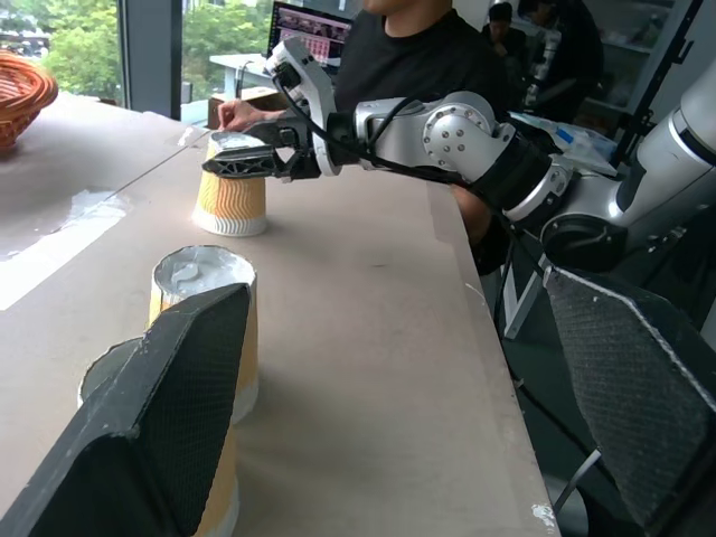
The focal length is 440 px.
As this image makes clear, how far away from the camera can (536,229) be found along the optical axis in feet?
1.240

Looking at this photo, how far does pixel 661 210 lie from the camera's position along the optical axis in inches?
13.00

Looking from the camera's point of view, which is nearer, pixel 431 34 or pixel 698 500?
pixel 698 500

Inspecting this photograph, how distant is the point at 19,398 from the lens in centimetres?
24.2

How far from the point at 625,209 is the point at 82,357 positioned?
40.5 centimetres

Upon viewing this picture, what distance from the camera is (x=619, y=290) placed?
0.078 meters

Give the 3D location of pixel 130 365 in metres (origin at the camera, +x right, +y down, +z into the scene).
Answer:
(-0.034, 0.014, 0.066)

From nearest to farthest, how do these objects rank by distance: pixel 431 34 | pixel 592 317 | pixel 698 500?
1. pixel 698 500
2. pixel 592 317
3. pixel 431 34

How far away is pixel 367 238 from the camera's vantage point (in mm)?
487

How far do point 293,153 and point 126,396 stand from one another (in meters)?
0.345

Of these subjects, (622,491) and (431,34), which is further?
(431,34)

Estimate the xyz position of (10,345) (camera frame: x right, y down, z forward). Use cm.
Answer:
(-21.4, 4.6, 26.9)

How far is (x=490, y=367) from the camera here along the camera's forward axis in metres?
0.345

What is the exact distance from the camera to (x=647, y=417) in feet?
0.220

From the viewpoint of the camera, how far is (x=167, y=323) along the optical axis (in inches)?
2.90

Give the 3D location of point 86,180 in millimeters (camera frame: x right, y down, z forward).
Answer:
(-284, -94, 456)

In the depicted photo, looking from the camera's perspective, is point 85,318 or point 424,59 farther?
point 424,59

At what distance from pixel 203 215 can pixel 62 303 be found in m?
0.147

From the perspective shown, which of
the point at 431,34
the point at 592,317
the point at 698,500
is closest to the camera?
the point at 698,500

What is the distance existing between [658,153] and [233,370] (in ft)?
1.154

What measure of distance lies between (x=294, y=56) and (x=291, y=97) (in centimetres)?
3.1

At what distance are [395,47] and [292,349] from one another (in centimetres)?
72.1

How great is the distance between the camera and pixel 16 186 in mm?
419
